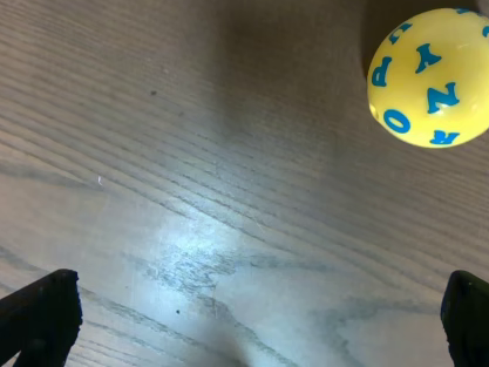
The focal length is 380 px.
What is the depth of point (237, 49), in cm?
21.9
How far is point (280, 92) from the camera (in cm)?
22.2
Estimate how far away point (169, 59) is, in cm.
22.1
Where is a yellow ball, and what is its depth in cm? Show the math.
Pixel: (442, 74)
Edge pixels: (442, 9), (442, 147)
Apparent span = 147 - 9 = 138 px
Real span ~ 6.1 cm
Depth = focal length * real span / apparent span = 380 * 6.1 / 138 = 16.8 cm
